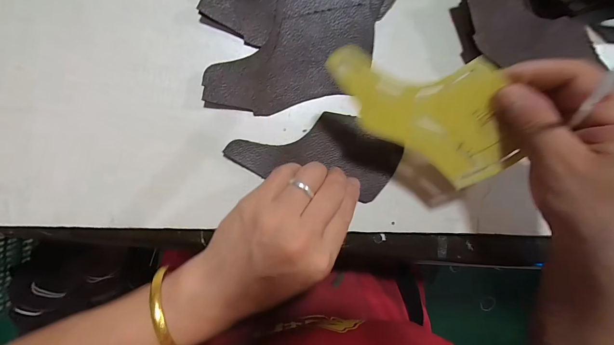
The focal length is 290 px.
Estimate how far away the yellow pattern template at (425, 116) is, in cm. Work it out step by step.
Endpoints: (344, 46), (522, 157)
Actual size ~ 14.2 cm
Size in the image = sqrt((522 - 344)**2 + (157 - 46)**2) = 210 px
Distance from the camera = focal length * actual size / size in the image = 290 * 14.2 / 210 = 19.6 cm
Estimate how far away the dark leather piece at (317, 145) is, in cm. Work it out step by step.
Endpoints: (228, 143), (387, 184)
Actual size ~ 14.2 cm
Size in the image = sqrt((387 - 228)**2 + (184 - 143)**2) = 164 px
Distance from the camera = focal length * actual size / size in the image = 290 * 14.2 / 164 = 25.1 cm
